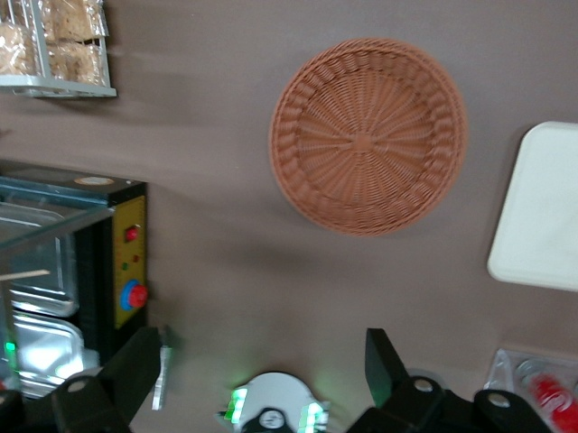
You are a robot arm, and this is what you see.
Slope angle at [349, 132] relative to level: 1°
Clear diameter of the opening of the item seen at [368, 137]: 10.8 inches
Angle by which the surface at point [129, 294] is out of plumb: 6°
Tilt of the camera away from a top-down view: 17°
